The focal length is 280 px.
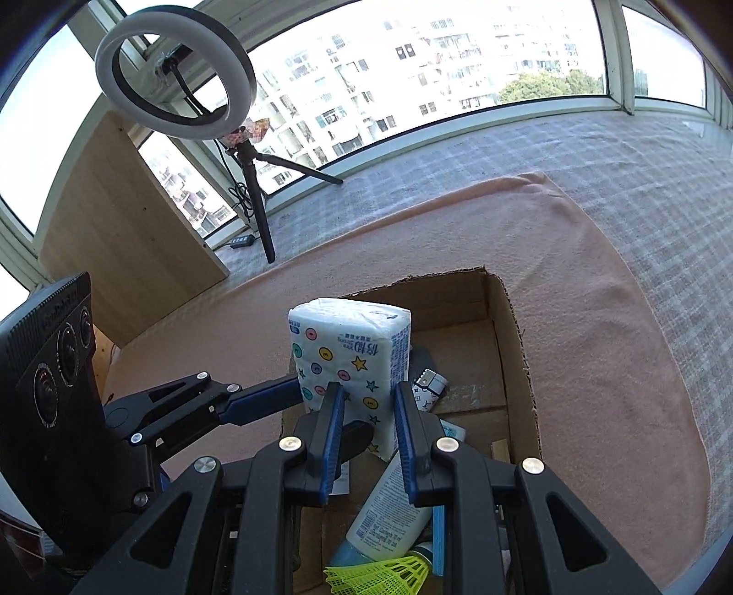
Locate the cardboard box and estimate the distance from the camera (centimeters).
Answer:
[509,339], 17.7 centimeters

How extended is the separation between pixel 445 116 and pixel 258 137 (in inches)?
15.57

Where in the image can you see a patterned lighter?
(429, 387)

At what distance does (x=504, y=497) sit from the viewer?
0.198 ft

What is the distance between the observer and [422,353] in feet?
0.785

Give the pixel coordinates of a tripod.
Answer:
[248, 151]

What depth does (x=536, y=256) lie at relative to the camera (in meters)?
0.246

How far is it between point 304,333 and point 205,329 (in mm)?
390

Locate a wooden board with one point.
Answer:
(119, 229)

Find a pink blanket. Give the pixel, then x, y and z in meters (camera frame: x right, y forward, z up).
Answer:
(596, 321), at (0.200, 0.189, -0.004)

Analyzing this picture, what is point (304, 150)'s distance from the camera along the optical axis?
1.675 feet

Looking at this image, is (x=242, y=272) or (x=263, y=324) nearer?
(x=263, y=324)

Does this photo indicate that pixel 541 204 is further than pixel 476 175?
No

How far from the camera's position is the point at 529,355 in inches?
8.10

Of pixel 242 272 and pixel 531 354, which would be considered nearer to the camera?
pixel 531 354

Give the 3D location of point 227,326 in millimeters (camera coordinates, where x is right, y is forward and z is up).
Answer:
(-213, 392, -15)

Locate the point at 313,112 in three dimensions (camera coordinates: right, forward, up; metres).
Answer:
(-0.110, 0.452, 0.411)

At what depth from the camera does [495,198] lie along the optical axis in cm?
30.5

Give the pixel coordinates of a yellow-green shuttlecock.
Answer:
(385,572)

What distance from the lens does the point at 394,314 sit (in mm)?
112

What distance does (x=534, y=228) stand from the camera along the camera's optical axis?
262 millimetres

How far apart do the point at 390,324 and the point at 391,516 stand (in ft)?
0.459

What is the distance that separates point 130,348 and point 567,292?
916mm
